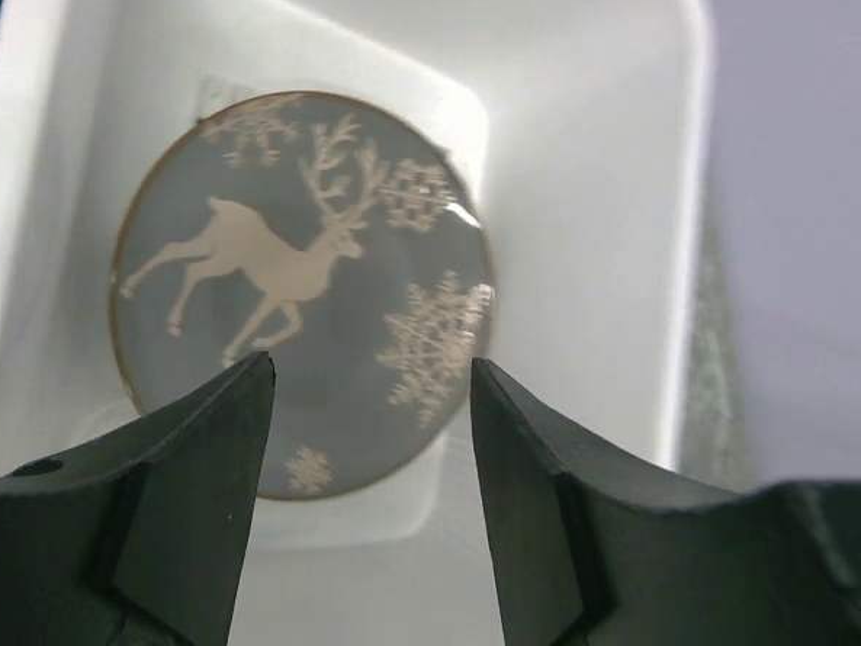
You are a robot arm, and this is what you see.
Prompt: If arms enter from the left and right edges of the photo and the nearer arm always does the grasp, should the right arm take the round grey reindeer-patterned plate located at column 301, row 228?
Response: No

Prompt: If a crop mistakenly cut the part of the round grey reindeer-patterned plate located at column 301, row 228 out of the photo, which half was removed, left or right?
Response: Left

